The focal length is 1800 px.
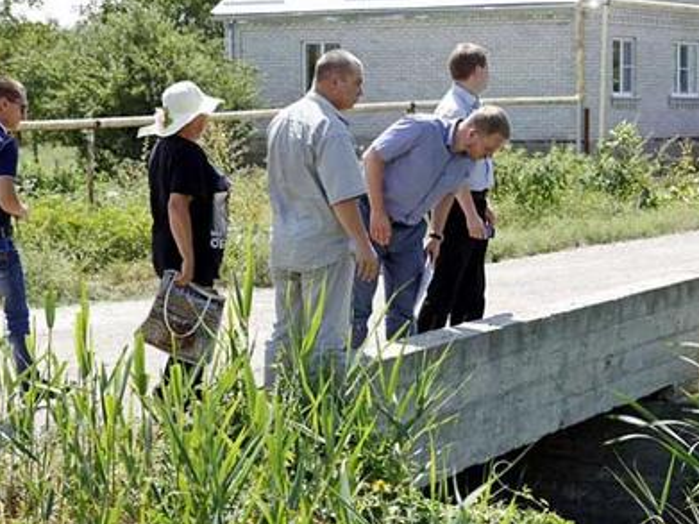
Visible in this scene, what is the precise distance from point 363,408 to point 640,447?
15.7ft

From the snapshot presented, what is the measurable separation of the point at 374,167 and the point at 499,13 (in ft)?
90.6

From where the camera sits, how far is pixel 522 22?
35444 millimetres

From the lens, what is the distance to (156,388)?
19.7 feet

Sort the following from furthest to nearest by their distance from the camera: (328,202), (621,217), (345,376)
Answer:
(621,217) > (328,202) > (345,376)

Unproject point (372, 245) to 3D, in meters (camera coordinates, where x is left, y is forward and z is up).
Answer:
(-0.10, 8.12, 0.07)

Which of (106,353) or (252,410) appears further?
(106,353)

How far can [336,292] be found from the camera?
304 inches

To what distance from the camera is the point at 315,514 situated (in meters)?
5.48

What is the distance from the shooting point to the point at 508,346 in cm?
863

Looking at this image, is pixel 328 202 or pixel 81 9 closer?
pixel 328 202

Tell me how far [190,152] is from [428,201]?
1.27 m

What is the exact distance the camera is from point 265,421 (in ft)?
16.6

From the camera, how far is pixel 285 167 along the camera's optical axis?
764cm

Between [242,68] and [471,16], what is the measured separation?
510cm

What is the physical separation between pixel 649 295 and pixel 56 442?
5.32m

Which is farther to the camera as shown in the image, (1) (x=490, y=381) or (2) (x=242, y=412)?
(1) (x=490, y=381)

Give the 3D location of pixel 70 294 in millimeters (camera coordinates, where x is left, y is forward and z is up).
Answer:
(2211, 14489, -255)

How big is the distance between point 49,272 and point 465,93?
645cm

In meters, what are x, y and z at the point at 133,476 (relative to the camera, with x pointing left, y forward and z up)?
(0.62, 5.20, -0.61)

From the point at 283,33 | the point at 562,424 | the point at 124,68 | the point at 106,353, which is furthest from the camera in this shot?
the point at 283,33

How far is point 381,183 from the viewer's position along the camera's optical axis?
27.8 ft

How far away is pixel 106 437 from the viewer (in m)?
5.28
